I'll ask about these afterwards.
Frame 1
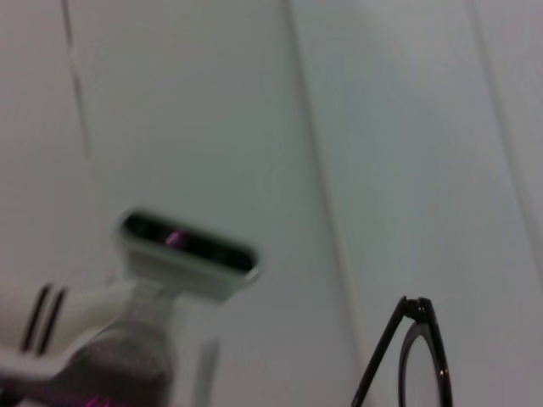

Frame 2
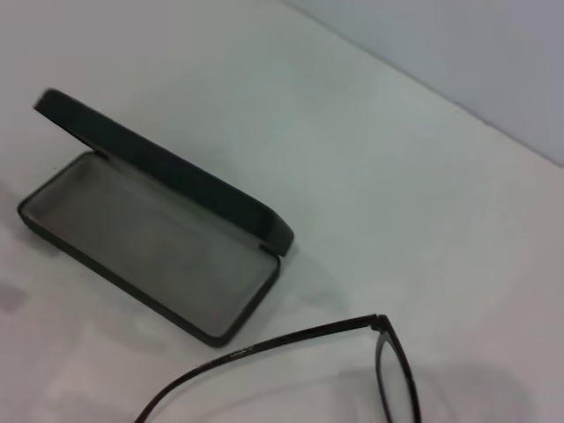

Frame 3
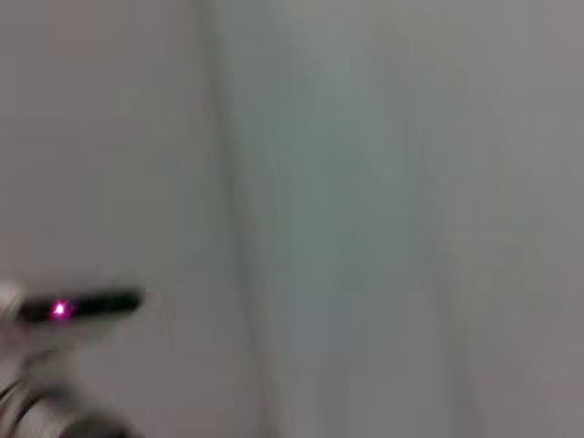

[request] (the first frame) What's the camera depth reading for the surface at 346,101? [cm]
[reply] 77.5 cm
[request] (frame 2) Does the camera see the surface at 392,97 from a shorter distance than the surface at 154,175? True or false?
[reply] false
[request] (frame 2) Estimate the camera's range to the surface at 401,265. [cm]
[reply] 34.0 cm
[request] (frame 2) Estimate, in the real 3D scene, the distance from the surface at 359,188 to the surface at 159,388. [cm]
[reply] 18.3 cm
